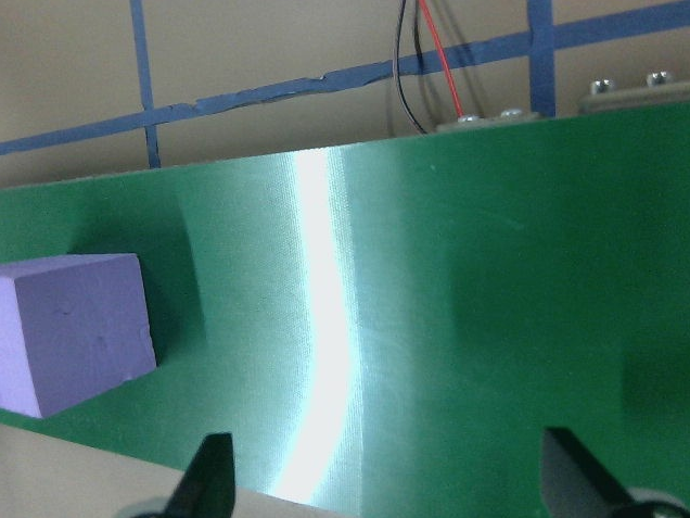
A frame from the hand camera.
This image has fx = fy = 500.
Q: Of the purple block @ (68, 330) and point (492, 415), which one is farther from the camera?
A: The purple block @ (68, 330).
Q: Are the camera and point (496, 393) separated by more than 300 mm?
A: No.
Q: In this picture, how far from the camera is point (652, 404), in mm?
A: 149 mm.
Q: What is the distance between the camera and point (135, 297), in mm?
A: 242 mm.
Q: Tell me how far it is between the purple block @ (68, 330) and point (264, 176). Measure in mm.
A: 109 mm.
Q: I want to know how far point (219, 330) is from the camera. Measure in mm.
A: 226 mm.
